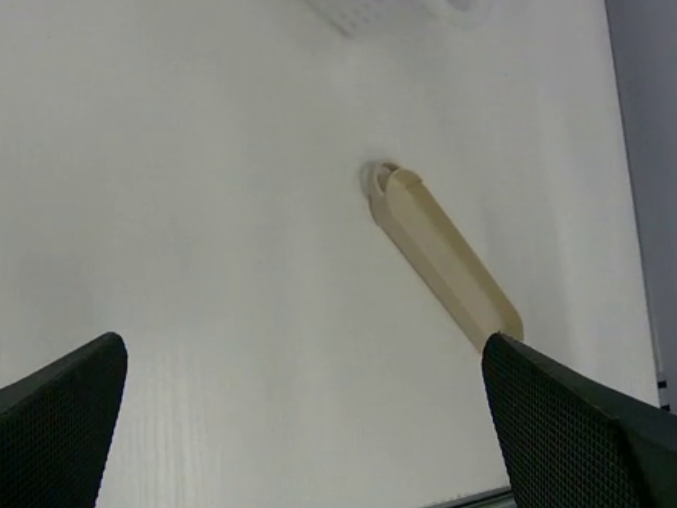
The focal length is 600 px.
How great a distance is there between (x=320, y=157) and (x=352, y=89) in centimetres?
7.1

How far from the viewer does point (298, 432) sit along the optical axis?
0.384 metres

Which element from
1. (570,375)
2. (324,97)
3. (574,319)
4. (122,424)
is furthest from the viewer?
(574,319)

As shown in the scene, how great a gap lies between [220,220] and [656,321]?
0.664 m

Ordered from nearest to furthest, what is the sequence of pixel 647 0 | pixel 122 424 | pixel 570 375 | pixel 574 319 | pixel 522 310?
pixel 570 375, pixel 122 424, pixel 522 310, pixel 574 319, pixel 647 0

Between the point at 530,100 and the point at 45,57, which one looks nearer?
the point at 45,57

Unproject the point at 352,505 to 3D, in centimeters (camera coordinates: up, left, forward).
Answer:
(-17.0, -0.9, 39.9)

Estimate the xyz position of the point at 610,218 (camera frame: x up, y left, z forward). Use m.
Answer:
(0.040, -0.314, 0.709)

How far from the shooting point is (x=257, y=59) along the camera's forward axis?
41.9 centimetres

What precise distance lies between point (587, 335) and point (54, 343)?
1.717 ft

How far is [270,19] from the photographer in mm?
434

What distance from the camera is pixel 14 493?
0.305 ft

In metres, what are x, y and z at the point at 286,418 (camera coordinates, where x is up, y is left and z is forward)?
(-0.105, 0.034, 0.380)

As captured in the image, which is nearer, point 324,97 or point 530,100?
point 324,97

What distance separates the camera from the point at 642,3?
864mm

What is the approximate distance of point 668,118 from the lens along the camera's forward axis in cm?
82.4

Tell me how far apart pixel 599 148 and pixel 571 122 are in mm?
61

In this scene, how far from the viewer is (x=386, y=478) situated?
42.3 cm

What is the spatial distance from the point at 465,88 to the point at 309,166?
8.50 inches

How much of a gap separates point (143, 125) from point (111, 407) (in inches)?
9.90

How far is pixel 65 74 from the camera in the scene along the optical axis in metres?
0.331

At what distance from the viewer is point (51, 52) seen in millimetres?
329

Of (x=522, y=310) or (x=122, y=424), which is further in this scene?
(x=522, y=310)
